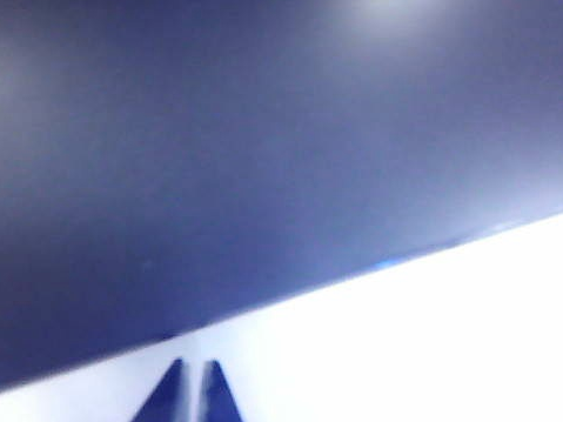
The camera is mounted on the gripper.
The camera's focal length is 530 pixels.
Measured from the fingertips, the glossy black lid at 216,104 is 0.05 m away.
